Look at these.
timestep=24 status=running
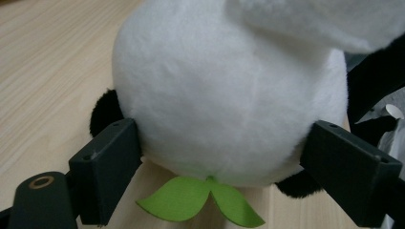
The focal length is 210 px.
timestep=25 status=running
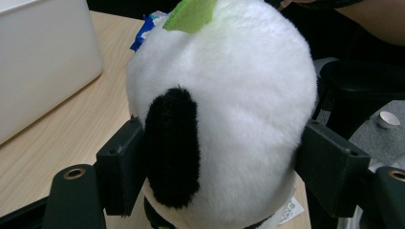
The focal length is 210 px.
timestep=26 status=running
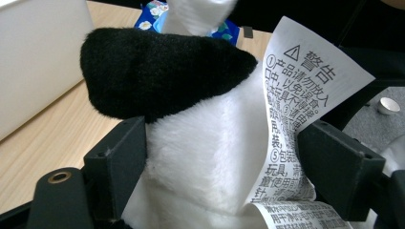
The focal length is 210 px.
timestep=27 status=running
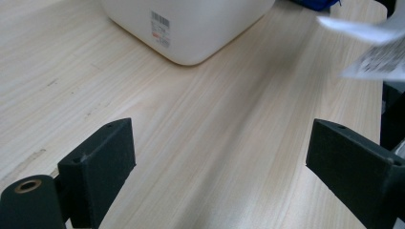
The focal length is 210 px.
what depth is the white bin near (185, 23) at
about 20.2cm
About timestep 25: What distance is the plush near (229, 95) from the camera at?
about 7.4cm
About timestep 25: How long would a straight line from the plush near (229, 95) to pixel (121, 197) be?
about 5.2cm
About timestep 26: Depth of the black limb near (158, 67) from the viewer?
about 11.1cm
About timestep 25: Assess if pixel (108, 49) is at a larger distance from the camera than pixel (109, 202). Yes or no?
yes
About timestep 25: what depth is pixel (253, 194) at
about 7.9cm
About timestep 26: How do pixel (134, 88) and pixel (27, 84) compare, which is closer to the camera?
pixel (134, 88)
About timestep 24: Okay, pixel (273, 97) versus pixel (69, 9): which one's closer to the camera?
pixel (273, 97)
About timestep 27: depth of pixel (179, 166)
about 19.2cm
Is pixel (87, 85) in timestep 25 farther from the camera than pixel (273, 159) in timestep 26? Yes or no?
yes
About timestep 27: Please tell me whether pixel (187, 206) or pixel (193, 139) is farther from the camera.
pixel (193, 139)
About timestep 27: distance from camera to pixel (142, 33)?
about 25.0cm
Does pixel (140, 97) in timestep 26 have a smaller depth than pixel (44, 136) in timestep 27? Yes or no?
yes
